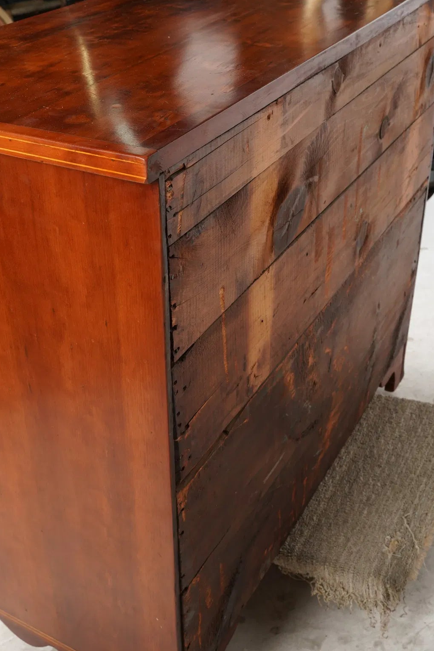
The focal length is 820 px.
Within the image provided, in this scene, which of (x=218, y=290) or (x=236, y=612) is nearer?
(x=218, y=290)

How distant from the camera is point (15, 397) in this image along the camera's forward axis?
128 cm

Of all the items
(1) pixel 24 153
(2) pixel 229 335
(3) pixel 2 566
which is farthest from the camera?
(3) pixel 2 566

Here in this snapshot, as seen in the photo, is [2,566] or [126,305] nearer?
[126,305]

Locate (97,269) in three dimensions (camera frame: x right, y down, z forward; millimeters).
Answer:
(-153, -71, 1035)

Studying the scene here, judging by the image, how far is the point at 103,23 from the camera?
1500 millimetres

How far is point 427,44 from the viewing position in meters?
1.76

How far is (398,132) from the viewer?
1.76m

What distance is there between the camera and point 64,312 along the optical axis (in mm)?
1114

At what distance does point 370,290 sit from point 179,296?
943 mm

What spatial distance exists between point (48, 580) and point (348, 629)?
680 mm

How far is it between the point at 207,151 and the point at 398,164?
0.96 m

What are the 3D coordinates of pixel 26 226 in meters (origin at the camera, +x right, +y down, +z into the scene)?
(-0.25, -0.13, 1.07)

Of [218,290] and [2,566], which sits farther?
[2,566]

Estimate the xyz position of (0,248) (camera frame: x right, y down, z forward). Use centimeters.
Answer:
(-30, -11, 112)

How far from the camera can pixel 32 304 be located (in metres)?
1.15

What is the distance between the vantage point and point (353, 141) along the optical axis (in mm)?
1488

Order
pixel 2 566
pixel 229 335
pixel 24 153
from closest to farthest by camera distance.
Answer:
pixel 24 153
pixel 229 335
pixel 2 566

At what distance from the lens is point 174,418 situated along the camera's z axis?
3.64ft

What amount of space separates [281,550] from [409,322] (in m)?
0.91

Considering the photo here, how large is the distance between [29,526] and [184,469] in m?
0.39

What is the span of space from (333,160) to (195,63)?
1.09ft

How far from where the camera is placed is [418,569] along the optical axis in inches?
71.0
